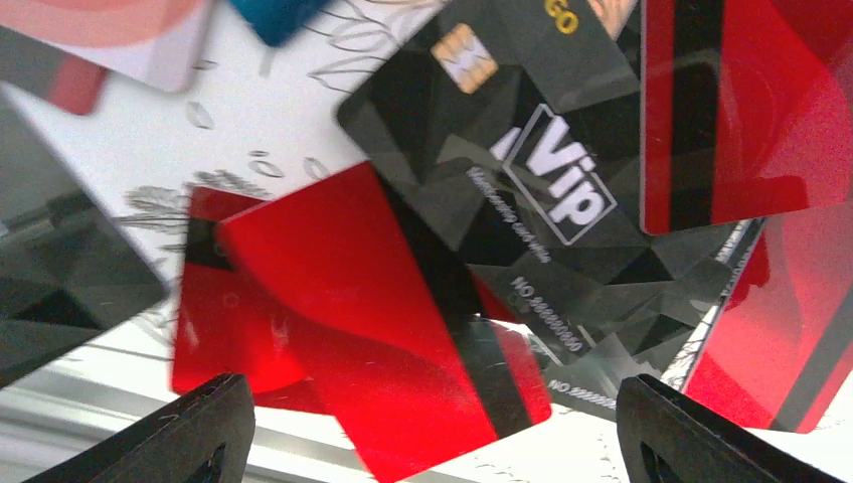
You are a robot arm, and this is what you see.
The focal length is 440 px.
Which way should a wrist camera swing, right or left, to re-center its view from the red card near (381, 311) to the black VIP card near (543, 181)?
Right
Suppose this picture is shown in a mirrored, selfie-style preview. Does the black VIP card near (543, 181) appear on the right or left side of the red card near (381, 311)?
Left
